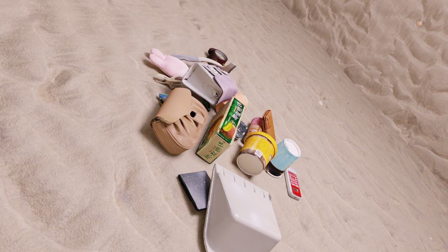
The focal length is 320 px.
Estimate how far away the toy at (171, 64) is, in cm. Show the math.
Edges: (150, 50), (186, 72)
True size ≈ 15.3 cm
Size in pixels = sqrt((186 - 150)^2 + (72 - 50)^2) = 42 px
Distance from the camera = focal length * true size / size in pixels = 320 * 15.3 / 42 = 116.6 cm
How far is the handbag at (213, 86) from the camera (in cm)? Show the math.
Edges: (190, 66), (233, 96)
True size ≈ 17.8 cm
Size in pixels = sqrt((233 - 190)^2 + (96 - 66)^2) = 52 px
Distance from the camera = focal length * true size / size in pixels = 320 * 17.8 / 52 = 109.5 cm
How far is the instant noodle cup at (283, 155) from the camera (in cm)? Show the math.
Edges: (295, 142), (267, 173)
True size ≈ 15.0 cm
Size in pixels = sqrt((295 - 267)^2 + (173 - 142)^2) = 42 px
Distance from the camera = focal length * true size / size in pixels = 320 * 15.0 / 42 = 114.3 cm
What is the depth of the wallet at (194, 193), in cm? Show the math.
Edges: (186, 173), (206, 209)
True size ≈ 11.2 cm
Size in pixels = sqrt((206 - 186)^2 + (209 - 173)^2) = 41 px
Distance from the camera = focal length * true size / size in pixels = 320 * 11.2 / 41 = 87.4 cm
